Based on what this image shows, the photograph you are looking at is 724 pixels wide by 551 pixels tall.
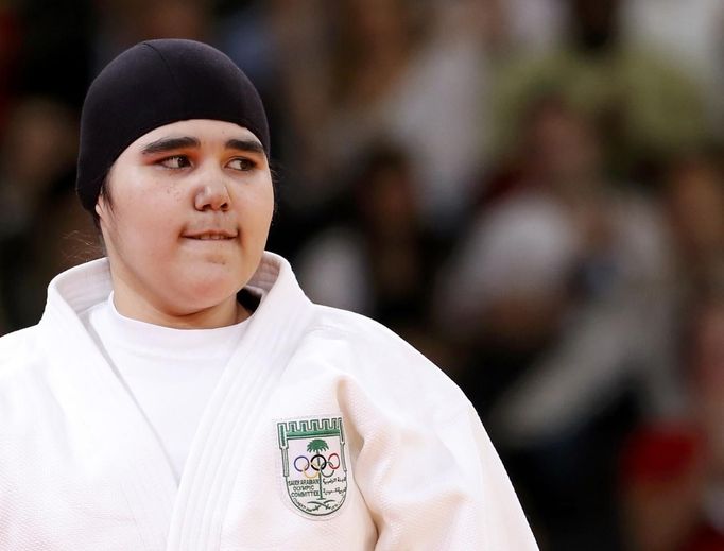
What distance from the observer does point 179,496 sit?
564 centimetres

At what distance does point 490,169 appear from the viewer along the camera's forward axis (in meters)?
13.8

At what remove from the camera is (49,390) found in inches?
234

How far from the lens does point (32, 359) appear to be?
19.8 ft

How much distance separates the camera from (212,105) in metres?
5.91

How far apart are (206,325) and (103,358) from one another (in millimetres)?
273

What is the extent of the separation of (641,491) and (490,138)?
2474mm

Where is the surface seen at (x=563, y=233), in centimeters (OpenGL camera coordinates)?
(85, 18, -1297)

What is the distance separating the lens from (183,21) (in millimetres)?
13594

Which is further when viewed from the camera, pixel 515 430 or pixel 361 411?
pixel 515 430

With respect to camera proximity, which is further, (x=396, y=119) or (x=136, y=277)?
(x=396, y=119)

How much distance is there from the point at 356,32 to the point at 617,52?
1.19 meters

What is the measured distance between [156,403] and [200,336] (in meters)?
0.25

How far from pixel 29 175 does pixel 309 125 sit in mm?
1477

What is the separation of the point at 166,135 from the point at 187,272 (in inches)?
10.5

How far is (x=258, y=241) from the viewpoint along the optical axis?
6.03m

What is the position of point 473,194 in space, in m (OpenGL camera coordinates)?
(0.50, 0.36, -13.70)

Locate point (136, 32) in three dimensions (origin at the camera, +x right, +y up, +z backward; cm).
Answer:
(-102, 110, -1389)

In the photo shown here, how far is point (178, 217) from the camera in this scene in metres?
5.83

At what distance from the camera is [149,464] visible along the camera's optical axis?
570cm

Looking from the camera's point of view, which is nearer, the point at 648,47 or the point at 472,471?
the point at 472,471
